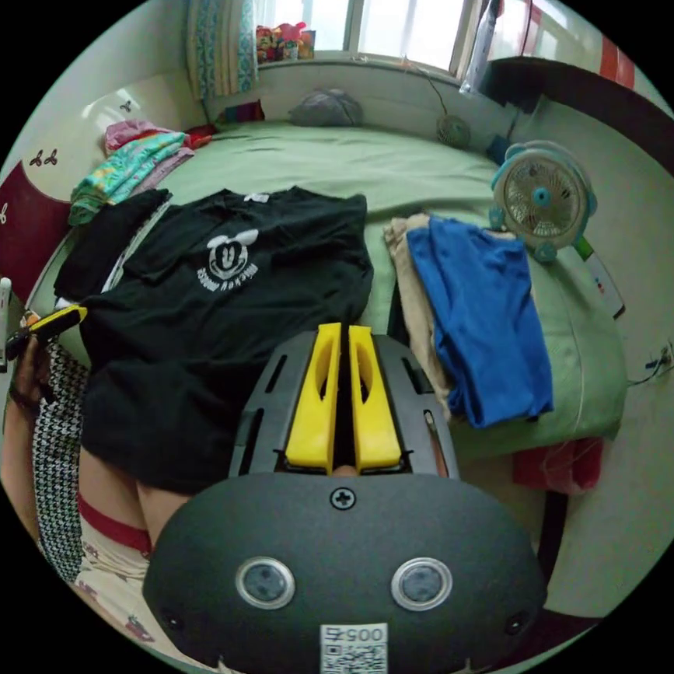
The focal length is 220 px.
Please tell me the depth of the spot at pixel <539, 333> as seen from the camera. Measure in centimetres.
28.4 centimetres
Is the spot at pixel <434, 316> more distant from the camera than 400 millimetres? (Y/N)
N
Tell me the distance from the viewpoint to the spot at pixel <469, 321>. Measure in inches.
9.4 inches
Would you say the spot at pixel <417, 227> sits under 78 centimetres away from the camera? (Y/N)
Y
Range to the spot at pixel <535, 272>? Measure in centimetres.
42.8 centimetres
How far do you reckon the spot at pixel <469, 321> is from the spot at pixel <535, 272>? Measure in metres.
0.442 metres
